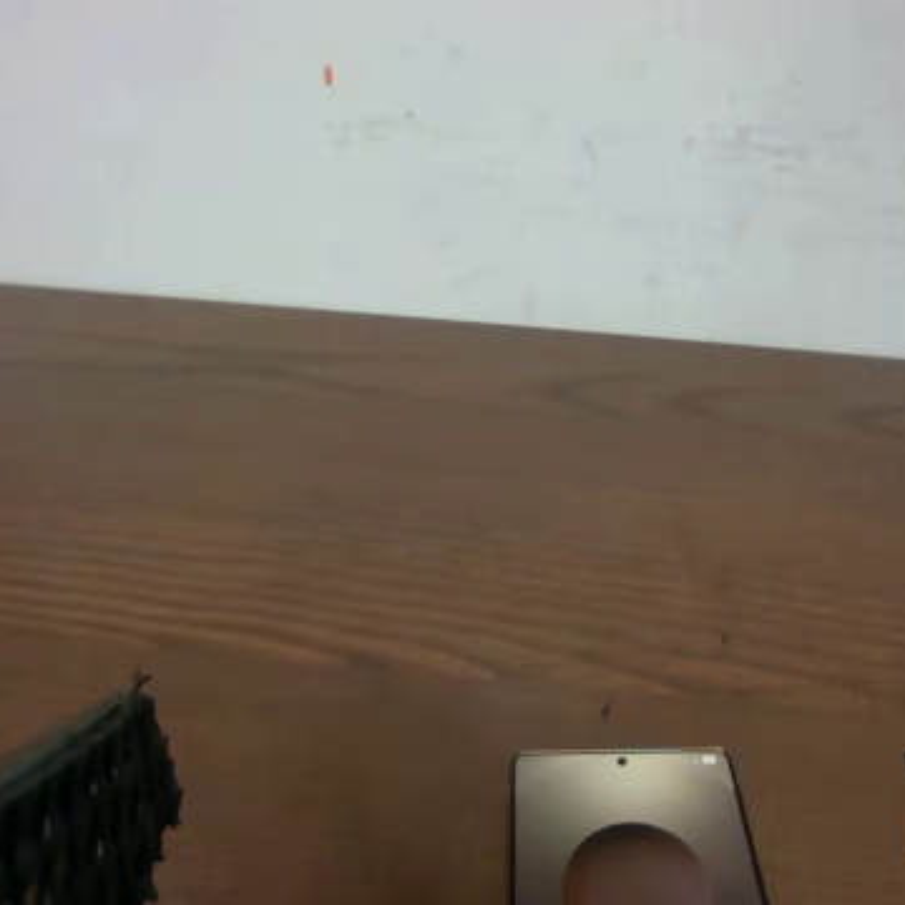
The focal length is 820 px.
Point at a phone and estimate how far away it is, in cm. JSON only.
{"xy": [629, 833], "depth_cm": 26.3}
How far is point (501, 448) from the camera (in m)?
0.46
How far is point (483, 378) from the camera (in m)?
0.53
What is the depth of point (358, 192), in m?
0.56
